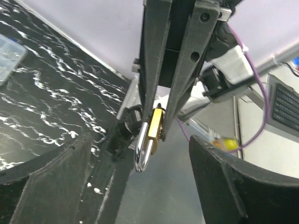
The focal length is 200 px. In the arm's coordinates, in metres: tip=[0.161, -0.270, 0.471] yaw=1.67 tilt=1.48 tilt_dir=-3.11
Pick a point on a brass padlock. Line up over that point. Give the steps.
Brass padlock: at (156, 123)
Going straight down, the gripper lands at: (16, 208)
Offset right in the image: about 0.024 m
Offset up in the image: about 0.023 m
Image right, in the arm's axes = (cos(yaw), sin(yaw)) = (cos(1.67), sin(1.67)) = (-0.099, 0.995)
Image up, in the arm's axes = (-sin(yaw), cos(yaw)) = (-0.995, -0.099)
Move = offset right * image right + offset up * image up = 0.024 * (-0.099, 0.995) + 0.023 * (-0.995, -0.099) = (-0.025, 0.022) m
New position = tip + move = (0.161, -0.270) + (-0.025, 0.022) = (0.136, -0.248) m
Length of the move = sqrt((-0.025)^2 + 0.022^2) = 0.033 m
Already lined up (within 0.02 m)? 0.033 >= 0.02, so no
